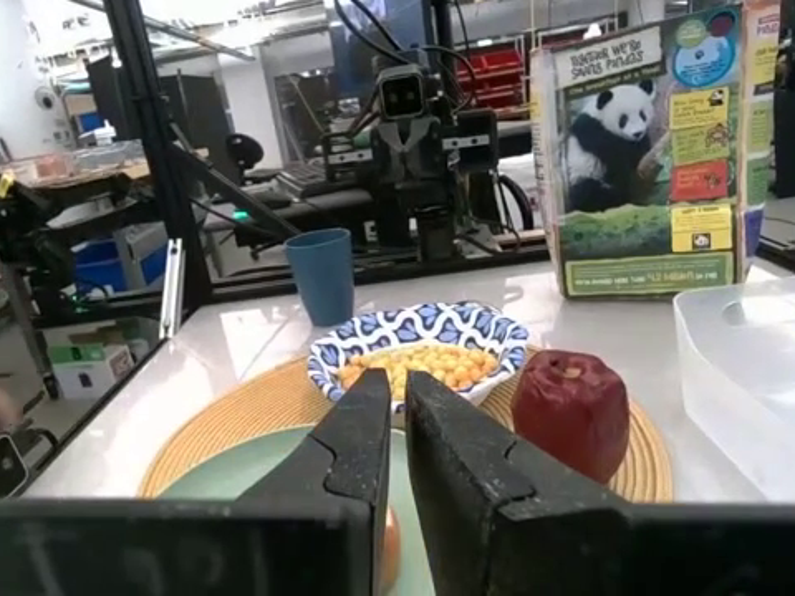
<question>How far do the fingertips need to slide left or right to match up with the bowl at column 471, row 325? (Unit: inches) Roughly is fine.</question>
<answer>right: 4in</answer>
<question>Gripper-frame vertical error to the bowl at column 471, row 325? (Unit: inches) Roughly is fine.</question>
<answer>down: 5in</answer>
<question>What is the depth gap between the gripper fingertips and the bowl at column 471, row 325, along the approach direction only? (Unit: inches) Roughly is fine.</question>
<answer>14in</answer>
